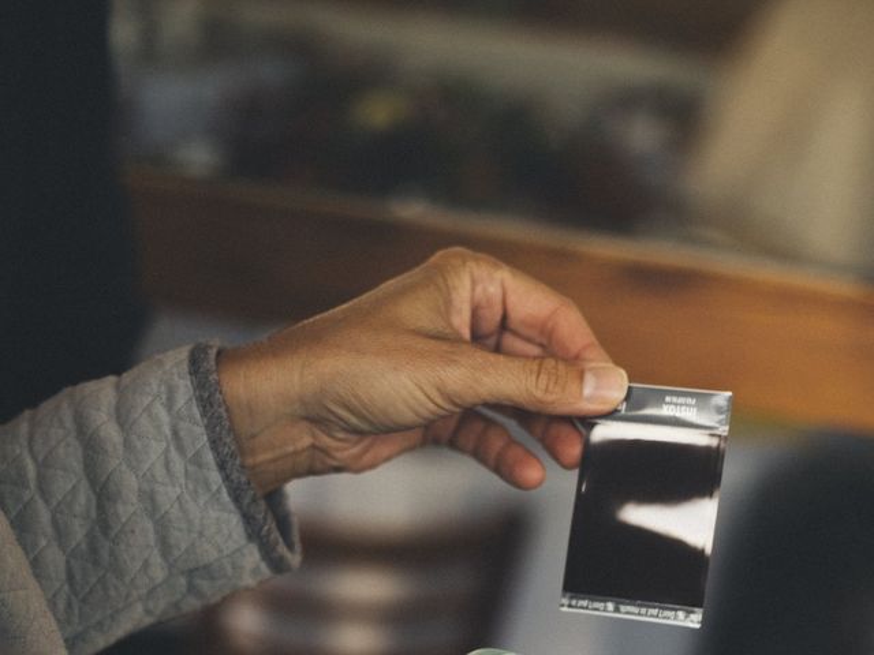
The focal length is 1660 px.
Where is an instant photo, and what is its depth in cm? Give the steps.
Pixel: (649, 505)
Edges: (622, 614), (673, 390)
Apparent size = sqrt((673 - 622)^2 + (614 - 390)^2) = 230 px
Real size ≈ 8.5 cm
Depth = focal length * real size / apparent size = 1660 * 8.5 / 230 = 61.3 cm
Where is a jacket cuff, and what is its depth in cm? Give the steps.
Pixel: (232, 472)
Edges: (191, 350), (287, 568)
Apparent size = sqrt((287 - 191)^2 + (568 - 350)^2) = 238 px
Real size ≈ 9.2 cm
Depth = focal length * real size / apparent size = 1660 * 9.2 / 238 = 64.2 cm
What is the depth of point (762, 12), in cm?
91.5
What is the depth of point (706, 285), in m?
0.920
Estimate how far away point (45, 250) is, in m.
0.853
